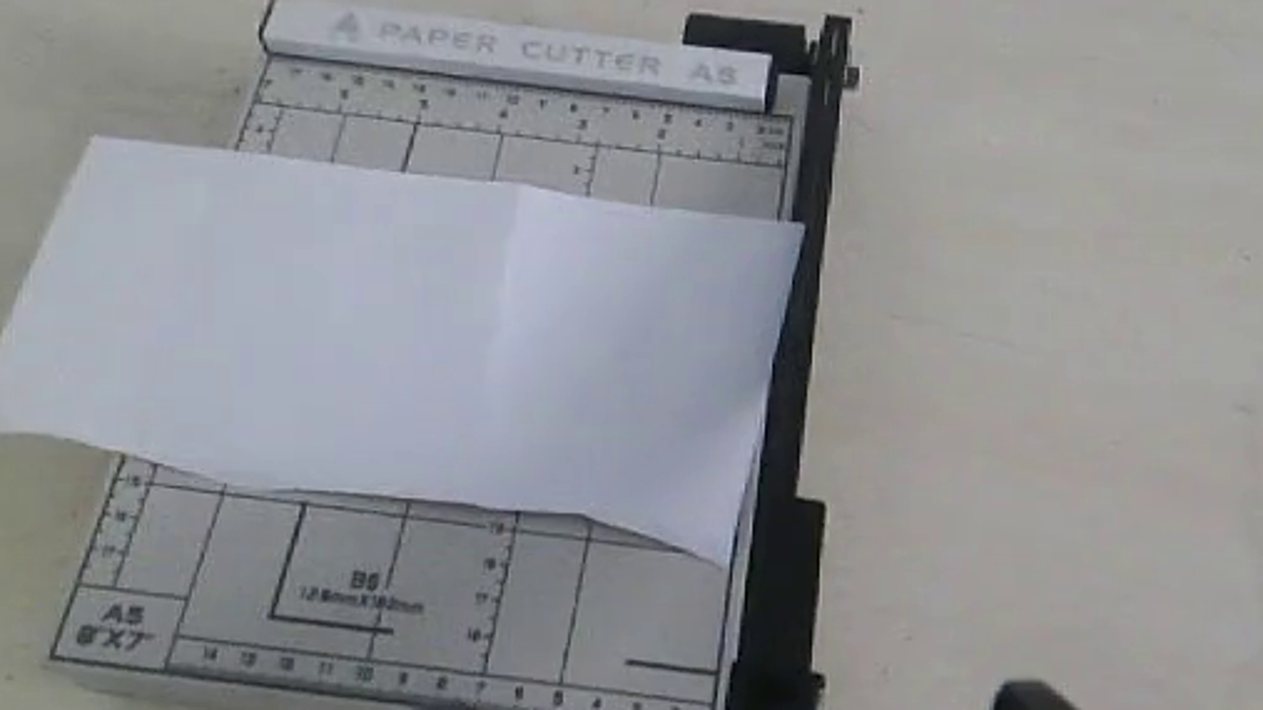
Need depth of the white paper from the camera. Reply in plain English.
Maybe 35.6 cm.
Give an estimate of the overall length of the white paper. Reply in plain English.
I'd say 21.7 cm.
